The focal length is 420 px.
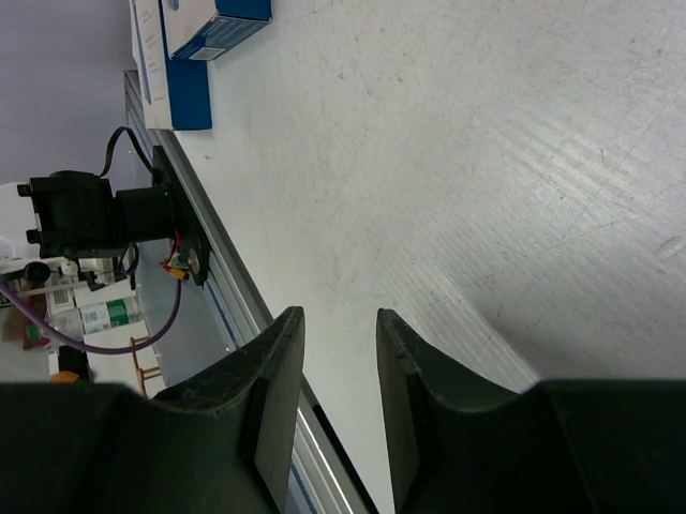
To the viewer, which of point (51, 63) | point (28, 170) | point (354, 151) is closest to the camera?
point (354, 151)

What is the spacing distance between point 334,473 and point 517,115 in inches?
9.69

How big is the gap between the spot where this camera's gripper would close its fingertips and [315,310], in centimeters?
12.0

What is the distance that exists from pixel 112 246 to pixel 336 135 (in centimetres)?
34.1

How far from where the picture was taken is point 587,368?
0.127 meters

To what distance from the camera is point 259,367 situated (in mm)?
88

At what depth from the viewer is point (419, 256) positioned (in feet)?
0.591

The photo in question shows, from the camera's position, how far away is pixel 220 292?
43.3 cm

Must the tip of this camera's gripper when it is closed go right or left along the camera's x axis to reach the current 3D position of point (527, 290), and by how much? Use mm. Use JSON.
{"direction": "right", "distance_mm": 65}

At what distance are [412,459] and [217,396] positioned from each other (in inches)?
1.32

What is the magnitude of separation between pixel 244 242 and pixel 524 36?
0.266 metres

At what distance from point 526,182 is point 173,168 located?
0.462 m

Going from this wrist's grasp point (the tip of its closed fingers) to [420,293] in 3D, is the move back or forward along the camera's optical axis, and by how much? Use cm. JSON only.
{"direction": "forward", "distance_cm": 3.4}

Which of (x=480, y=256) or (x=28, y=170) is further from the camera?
(x=28, y=170)

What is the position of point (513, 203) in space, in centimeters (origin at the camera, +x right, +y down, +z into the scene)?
(5.7, -1.7, 13.9)

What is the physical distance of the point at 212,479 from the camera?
5.9 centimetres

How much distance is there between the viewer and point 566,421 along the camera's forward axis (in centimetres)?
3.1

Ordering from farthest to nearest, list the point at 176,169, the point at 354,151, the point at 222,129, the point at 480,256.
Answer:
the point at 176,169 → the point at 222,129 → the point at 354,151 → the point at 480,256

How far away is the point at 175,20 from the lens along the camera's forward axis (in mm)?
292

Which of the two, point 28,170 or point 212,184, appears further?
point 28,170

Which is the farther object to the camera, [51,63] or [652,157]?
[51,63]

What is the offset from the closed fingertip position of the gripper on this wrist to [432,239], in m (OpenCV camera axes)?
(0.040, -0.025, 0.023)

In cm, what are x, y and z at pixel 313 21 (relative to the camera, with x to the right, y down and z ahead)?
(-1.4, -12.0, 21.5)

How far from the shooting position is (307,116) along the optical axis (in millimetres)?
236

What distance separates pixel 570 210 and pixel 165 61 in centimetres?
32.6

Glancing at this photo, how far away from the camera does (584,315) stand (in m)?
0.125

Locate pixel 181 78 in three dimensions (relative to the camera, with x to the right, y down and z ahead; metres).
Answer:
(-0.130, -0.145, 0.342)
